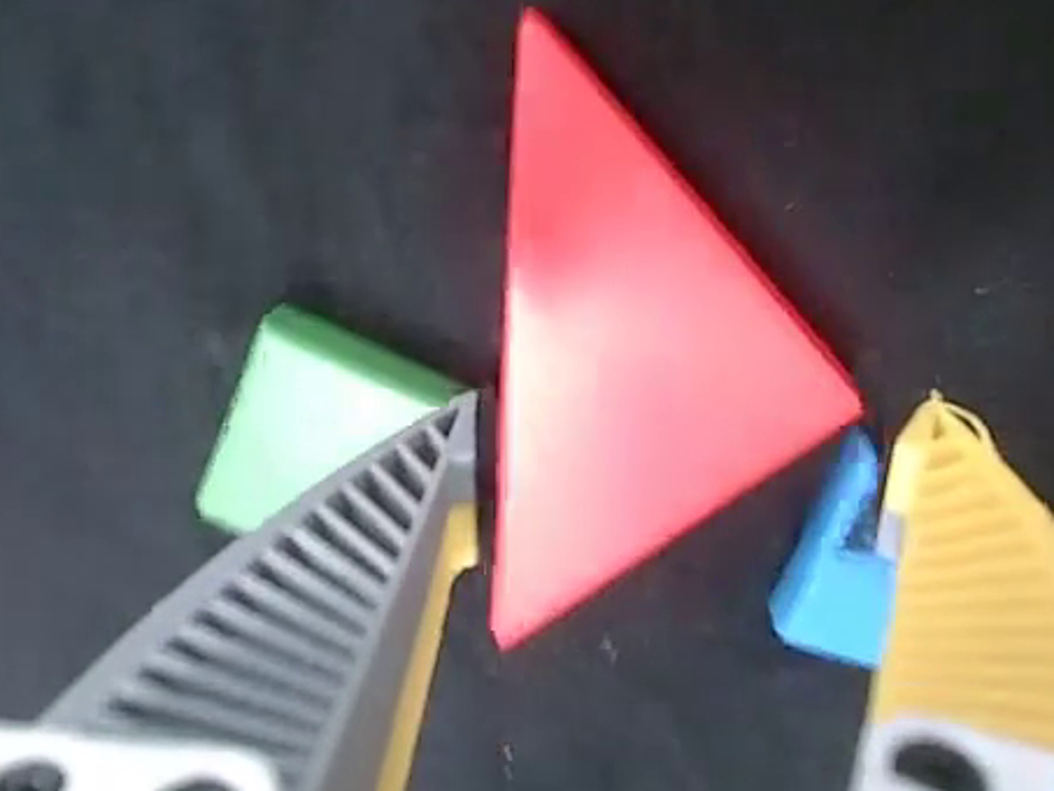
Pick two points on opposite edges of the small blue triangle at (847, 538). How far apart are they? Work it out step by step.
Actual size: about 3.4 cm
Edge pixels: (818, 655), (872, 440)
Size in the image = sqrt((872 - 818)^2 + (655 - 440)^2) = 222 px
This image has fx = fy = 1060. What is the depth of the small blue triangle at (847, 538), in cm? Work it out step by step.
Distance from the camera = focal length * actual size / size in the image = 1060 * 3.4 / 222 = 16.2 cm
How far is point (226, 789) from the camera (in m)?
0.071
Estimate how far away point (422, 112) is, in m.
0.139
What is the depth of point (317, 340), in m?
0.148
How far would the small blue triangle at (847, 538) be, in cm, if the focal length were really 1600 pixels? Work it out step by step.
Distance from the camera = focal length * actual size / size in the image = 1600 * 3.4 / 222 = 24.5 cm
